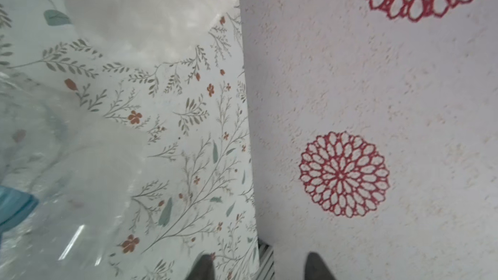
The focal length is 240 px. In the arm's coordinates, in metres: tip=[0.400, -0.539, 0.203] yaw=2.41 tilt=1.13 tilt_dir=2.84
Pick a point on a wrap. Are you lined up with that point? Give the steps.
Wrap: pixel (46, 138)
Where the gripper would land if lowered vertically: (41, 190)
Error right in the image ≈ 0.005 m
Error up in the image ≈ 0.037 m
Image right, in the arm's axes = (cos(yaw), sin(yaw)) = (cos(2.41), sin(2.41)) = (-0.744, 0.668)
Image up, in the arm's axes = (-sin(yaw), cos(yaw)) = (-0.668, -0.744)
Move = error right × image right + error up × image up = 0.005 × (-0.744, 0.668) + 0.037 × (-0.668, -0.744) = (-0.028, -0.024) m
Goal = tip + move = (0.400, -0.539) + (-0.028, -0.024) = (0.372, -0.563) m
Distance to move = √((-0.028)² + (-0.024)²) = 0.037 m
Lined up (within 0.02 m)? 0.037 ≥ 0.02, so no
